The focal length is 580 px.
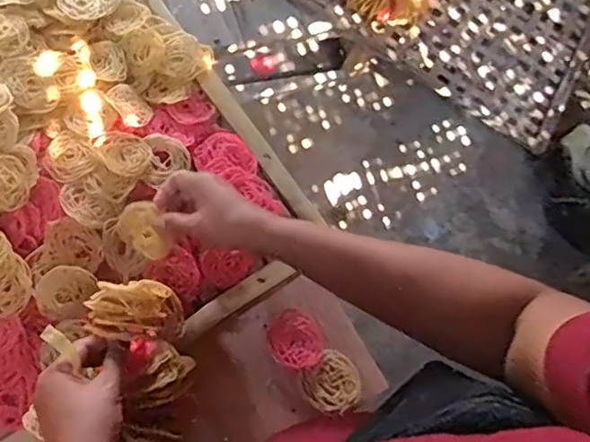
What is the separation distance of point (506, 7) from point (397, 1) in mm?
299

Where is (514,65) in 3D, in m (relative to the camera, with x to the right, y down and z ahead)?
(0.487, -0.365, 1.438)

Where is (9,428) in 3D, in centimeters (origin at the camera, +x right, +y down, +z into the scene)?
(-29.0, 21.1, 56.8)

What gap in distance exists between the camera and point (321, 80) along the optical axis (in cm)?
164.3

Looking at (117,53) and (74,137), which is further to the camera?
(117,53)

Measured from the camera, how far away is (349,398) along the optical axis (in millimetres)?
680

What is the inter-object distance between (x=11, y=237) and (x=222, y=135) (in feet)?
0.921

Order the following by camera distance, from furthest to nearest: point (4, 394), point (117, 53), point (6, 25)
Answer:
point (117, 53) → point (6, 25) → point (4, 394)

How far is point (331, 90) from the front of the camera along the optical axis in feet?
5.504

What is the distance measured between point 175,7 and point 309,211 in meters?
0.834

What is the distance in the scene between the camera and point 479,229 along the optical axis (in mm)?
1668

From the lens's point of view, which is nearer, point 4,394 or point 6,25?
point 4,394

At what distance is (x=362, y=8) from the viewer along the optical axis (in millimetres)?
1363

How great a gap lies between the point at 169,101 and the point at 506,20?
105.5 cm

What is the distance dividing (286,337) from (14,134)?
0.382 meters

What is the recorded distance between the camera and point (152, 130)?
68.3 centimetres

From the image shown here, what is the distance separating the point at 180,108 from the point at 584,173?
1311mm

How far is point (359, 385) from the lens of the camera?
0.686 metres

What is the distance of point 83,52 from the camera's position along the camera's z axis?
68.1 centimetres

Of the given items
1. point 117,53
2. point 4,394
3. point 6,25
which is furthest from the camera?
point 117,53

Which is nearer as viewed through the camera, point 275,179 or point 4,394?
point 4,394

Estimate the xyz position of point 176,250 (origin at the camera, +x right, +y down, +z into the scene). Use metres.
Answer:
(-0.135, 0.033, 0.648)

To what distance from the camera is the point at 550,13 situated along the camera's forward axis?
5.002 ft
